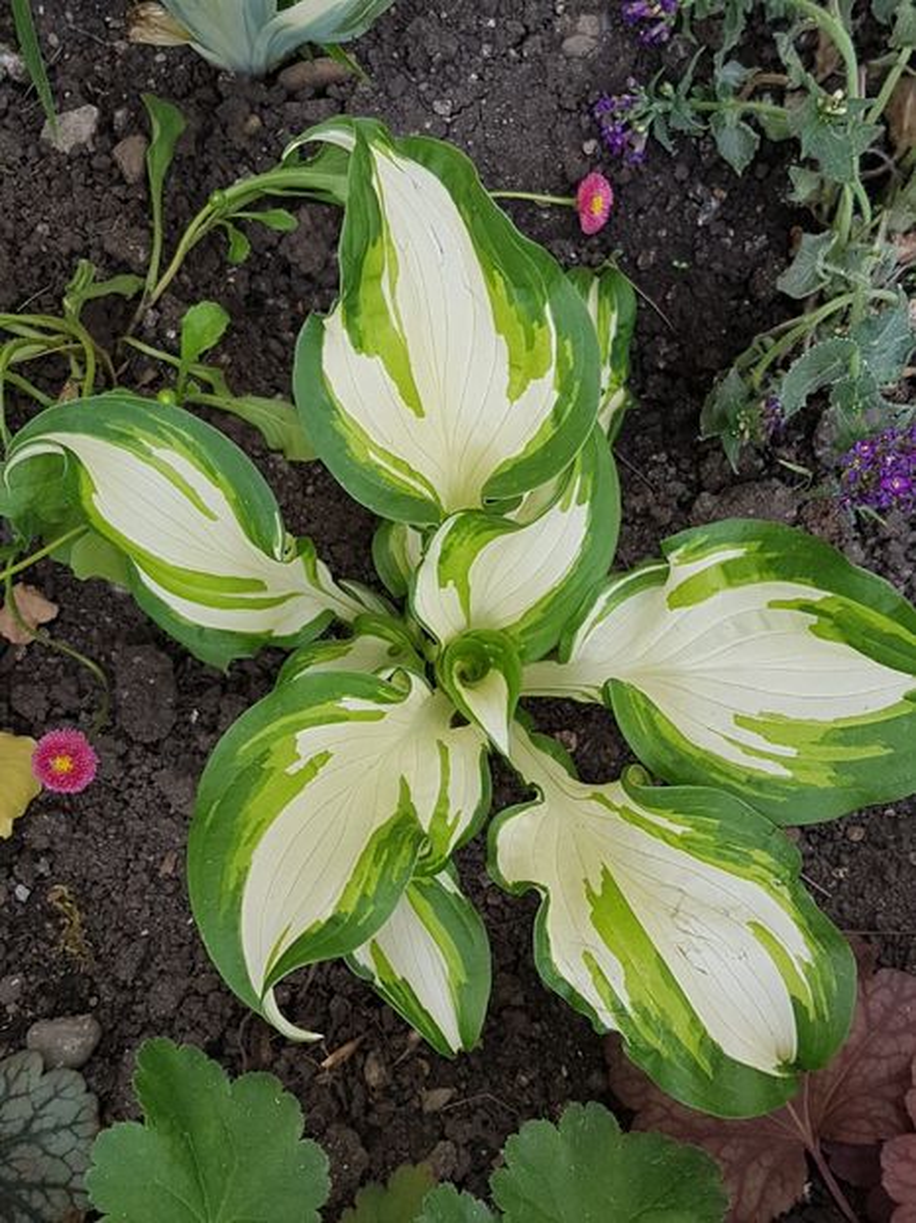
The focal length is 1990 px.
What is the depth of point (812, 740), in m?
0.666
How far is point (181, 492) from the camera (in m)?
0.660
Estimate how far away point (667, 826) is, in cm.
66.9
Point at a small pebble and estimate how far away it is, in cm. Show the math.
Location: (65, 1039)
Edge pixels: (26, 1045), (101, 1037)
Span in the image = sqrt((101 - 26)^2 + (1045 - 1037)^2) = 75 px
Actual span ≈ 2.7 cm
Depth = focal length * actual span / span in the image = 1990 * 2.7 / 75 = 71.6 cm
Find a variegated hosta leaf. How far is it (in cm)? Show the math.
Location: (439, 341)
Edge pixels: (380, 124), (474, 506)
Span in the image = sqrt((474 - 380)^2 + (506 - 124)^2) = 393 px
Actual span ≈ 12.8 cm
Depth = focal length * actual span / span in the image = 1990 * 12.8 / 393 = 64.8 cm
